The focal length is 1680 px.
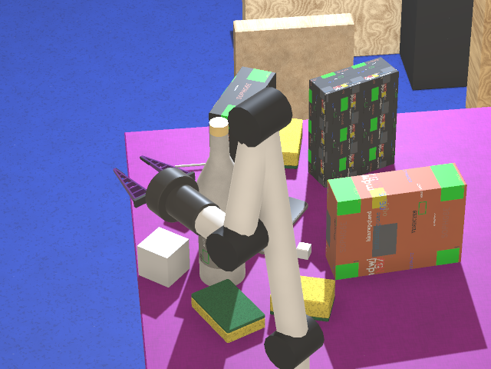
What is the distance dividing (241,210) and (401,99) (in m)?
2.63

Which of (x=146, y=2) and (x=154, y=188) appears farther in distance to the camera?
(x=146, y=2)

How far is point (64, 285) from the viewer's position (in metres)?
4.20

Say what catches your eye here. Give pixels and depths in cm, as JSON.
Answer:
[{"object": "box", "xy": [395, 221], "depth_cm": 273.0}]

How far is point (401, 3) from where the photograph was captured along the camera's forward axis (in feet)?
16.34

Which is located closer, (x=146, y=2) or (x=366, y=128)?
(x=366, y=128)

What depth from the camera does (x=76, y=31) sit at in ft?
17.12

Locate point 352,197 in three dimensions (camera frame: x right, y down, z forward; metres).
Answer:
(0.171, 0.022, 2.693)

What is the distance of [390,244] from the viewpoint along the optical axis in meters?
2.76

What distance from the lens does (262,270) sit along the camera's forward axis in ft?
9.18

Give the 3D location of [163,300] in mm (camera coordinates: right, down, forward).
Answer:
(-133, 188, 2740)

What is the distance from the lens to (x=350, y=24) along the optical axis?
14.453 feet

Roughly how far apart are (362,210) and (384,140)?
12.91 inches

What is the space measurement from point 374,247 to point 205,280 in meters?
0.28

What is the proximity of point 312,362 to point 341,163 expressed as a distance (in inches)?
19.10

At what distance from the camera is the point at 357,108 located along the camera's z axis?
2927mm

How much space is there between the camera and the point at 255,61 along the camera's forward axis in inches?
174.79

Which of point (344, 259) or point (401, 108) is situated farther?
point (401, 108)
